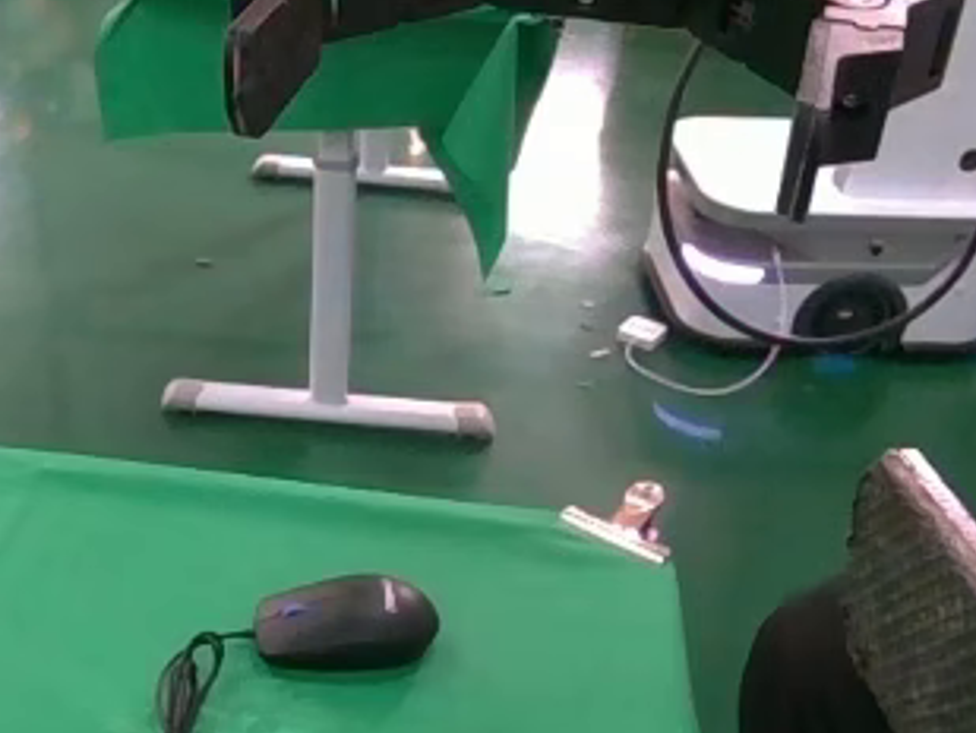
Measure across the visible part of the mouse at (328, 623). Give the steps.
Physical size ≈ 10.6 cm
Opposite edges: (254, 623), (437, 623)
Size in the image = 437 − 254 = 183 px
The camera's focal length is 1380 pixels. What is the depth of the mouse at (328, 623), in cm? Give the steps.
Distance from the camera = focal length × physical size / size in the image = 1380 × 10.6 / 183 = 79.9 cm
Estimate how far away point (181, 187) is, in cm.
324.8
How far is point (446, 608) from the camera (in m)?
0.847
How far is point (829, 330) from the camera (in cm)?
257.1
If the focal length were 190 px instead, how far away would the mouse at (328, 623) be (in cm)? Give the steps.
Distance from the camera = focal length × physical size / size in the image = 190 × 10.6 / 183 = 11.0 cm
